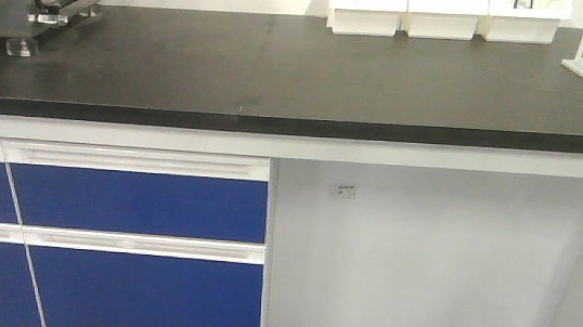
Operator: From end to end, how long is the blue drawers at (137,207)? A rough figure will do. Tell me briefly.
Robot: 0.38 meters, roughly.
Operator: At which pixel can you see a black counter, and how far away, in m?
Robot: (234,76), 0.85 meters
